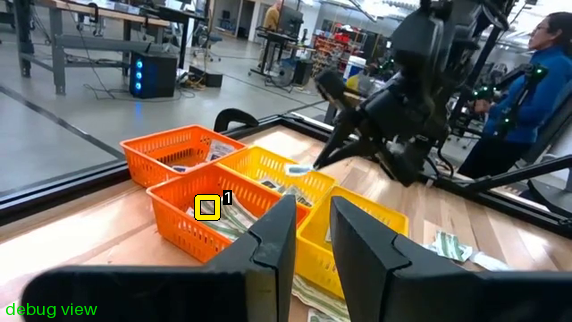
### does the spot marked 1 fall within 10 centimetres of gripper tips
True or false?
false

